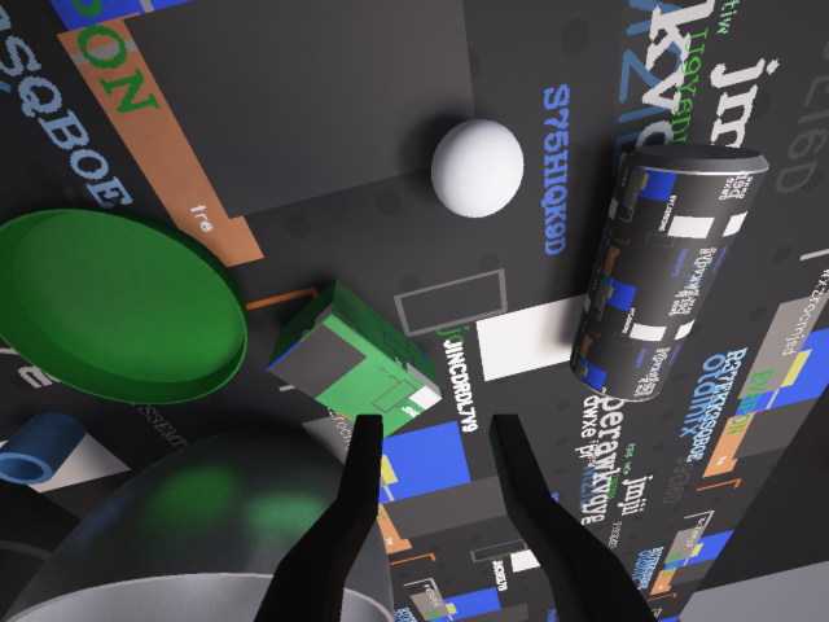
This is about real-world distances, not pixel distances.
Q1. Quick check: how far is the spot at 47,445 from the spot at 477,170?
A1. 288 mm

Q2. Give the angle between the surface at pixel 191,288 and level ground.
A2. 0 deg

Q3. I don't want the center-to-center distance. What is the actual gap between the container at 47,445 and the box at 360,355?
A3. 153 mm

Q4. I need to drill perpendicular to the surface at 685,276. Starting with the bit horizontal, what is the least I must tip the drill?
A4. 79 deg

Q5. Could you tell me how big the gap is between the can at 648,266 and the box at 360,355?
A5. 88 mm

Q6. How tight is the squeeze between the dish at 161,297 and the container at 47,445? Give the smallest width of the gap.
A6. 52 mm

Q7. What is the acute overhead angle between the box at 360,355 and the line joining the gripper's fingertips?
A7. 48 deg

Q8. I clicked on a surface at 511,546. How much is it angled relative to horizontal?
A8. 0 deg

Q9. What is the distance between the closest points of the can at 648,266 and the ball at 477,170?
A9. 50 mm

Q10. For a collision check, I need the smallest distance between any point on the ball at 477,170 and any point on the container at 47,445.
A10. 270 mm

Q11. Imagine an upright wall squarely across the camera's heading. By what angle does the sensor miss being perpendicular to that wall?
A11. 33 deg

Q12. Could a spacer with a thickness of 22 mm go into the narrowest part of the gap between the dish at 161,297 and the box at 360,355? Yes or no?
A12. no

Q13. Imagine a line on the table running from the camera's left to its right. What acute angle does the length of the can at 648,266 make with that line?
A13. 88 deg

